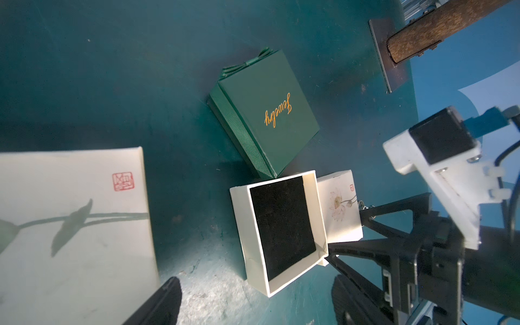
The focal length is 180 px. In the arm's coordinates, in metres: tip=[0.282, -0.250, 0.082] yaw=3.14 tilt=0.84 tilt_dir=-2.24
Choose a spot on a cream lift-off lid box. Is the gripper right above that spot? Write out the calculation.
Cream lift-off lid box: pixel (281, 222)
Going straight down, the gripper lands at: (210, 248)
Error right in the image ≈ 0.062 m
Error up in the image ≈ 0.017 m
Image right, in the arm's axes = (cos(yaw), sin(yaw)) = (cos(3.14), sin(3.14)) = (-1.000, 0.002)
Image up, in the arm's axes = (-sin(yaw), cos(yaw)) = (-0.002, -1.000)
Move = error right * image right + error up * image up = 0.062 * (-1.000, 0.002) + 0.017 * (-0.002, -1.000) = (-0.062, -0.017) m
Goal = tip + move = (0.282, -0.250) + (-0.062, -0.017) = (0.220, -0.267) m
Distance to move = sqrt((-0.062)^2 + (-0.017)^2) = 0.064 m
Lined up (within 0.02 m)? 0.064 >= 0.02, so no
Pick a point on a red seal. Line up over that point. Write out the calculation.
Red seal: pixel (123, 181)
Going straight down, the gripper lands at: (210, 248)
Error right in the image ≈ -0.062 m
Error up in the image ≈ 0.046 m
Image right, in the arm's axes = (cos(yaw), sin(yaw)) = (cos(3.14), sin(3.14)) = (-1.000, 0.002)
Image up, in the arm's axes = (-sin(yaw), cos(yaw)) = (-0.002, -1.000)
Move = error right * image right + error up * image up = -0.062 * (-1.000, 0.002) + 0.046 * (-0.002, -1.000) = (0.062, -0.046) m
Goal = tip + move = (0.282, -0.250) + (0.062, -0.046) = (0.344, -0.296) m
Distance to move = sqrt(0.062^2 + (-0.046)^2) = 0.077 m
Lined up before the move (within 0.02 m)? 0.077 >= 0.02, so no
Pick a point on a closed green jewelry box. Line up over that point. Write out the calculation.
Closed green jewelry box: pixel (270, 112)
Going straight down, the gripper lands at: (210, 248)
Error right in the image ≈ 0.034 m
Error up in the image ≈ 0.106 m
Image right, in the arm's axes = (cos(yaw), sin(yaw)) = (cos(3.14), sin(3.14)) = (-1.000, 0.002)
Image up, in the arm's axes = (-sin(yaw), cos(yaw)) = (-0.002, -1.000)
Move = error right * image right + error up * image up = 0.034 * (-1.000, 0.002) + 0.106 * (-0.002, -1.000) = (-0.034, -0.106) m
Goal = tip + move = (0.282, -0.250) + (-0.034, -0.106) = (0.248, -0.356) m
Distance to move = sqrt((-0.034)^2 + (-0.106)^2) = 0.111 m
Lined up before the move (within 0.02 m)? 0.111 >= 0.02, so no
